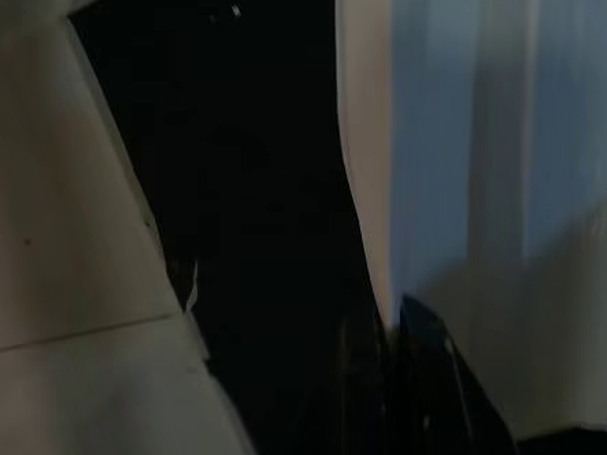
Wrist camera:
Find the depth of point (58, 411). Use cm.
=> 89.4cm
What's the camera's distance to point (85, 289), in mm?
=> 853mm
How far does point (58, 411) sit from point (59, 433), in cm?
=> 3.7cm
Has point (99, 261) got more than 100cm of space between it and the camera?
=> no
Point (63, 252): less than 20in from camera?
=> no
